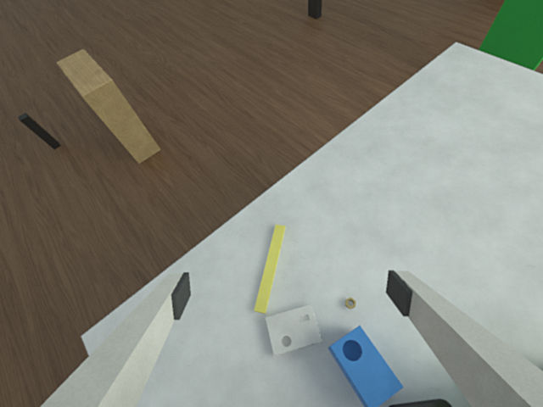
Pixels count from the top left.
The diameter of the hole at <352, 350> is 0.8 inches.
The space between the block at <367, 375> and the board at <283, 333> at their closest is 0.4 inches.
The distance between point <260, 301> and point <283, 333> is 2.1 inches.
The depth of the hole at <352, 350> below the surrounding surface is 0.6 inches.
